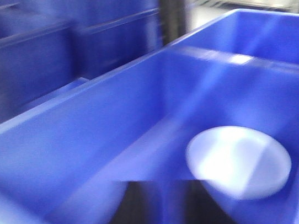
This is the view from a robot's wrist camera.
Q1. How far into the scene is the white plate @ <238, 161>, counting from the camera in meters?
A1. 0.502 meters

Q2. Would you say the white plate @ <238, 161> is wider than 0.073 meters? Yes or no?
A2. yes

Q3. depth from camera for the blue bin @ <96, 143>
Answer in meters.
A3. 0.474 meters

